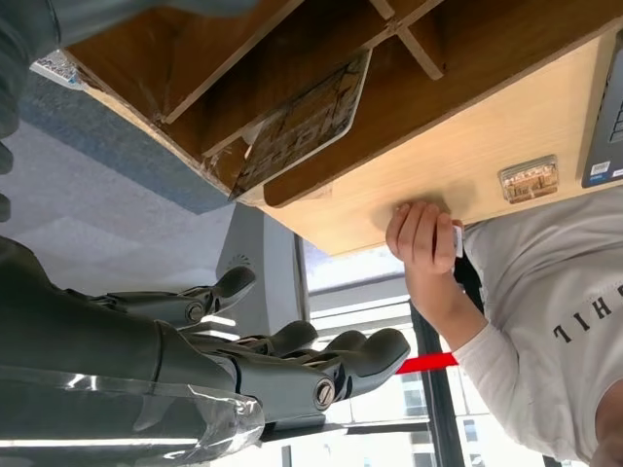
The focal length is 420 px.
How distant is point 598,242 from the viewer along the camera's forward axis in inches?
30.16

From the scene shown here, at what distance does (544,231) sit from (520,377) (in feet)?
0.896

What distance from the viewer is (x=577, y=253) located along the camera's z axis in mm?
779

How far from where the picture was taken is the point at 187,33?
0.190 m

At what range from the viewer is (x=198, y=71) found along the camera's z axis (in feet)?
0.568

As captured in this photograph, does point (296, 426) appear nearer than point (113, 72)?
No

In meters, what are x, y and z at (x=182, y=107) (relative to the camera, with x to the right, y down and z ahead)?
(-0.055, -0.054, 0.177)

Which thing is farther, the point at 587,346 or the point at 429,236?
the point at 587,346

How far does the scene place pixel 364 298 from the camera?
3.589 m

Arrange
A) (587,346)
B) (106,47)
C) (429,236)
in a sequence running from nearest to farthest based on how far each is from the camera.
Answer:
1. (106,47)
2. (429,236)
3. (587,346)

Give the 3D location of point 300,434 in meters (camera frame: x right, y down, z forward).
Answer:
(-0.032, 0.554, 1.142)

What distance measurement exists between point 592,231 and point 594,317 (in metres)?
0.156

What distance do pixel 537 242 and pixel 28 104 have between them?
1.529 m

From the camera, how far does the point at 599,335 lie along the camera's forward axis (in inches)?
28.08

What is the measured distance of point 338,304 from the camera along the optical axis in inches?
145.02

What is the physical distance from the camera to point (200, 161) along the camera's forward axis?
190 mm

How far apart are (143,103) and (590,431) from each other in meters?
0.808

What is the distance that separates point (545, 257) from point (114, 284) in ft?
9.837

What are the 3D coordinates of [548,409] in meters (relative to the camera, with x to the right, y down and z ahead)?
(0.396, 0.295, 0.711)

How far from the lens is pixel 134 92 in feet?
0.574

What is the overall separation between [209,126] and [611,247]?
2.672 feet

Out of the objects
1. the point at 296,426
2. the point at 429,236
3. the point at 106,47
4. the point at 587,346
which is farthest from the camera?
the point at 296,426

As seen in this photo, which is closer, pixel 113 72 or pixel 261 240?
pixel 113 72
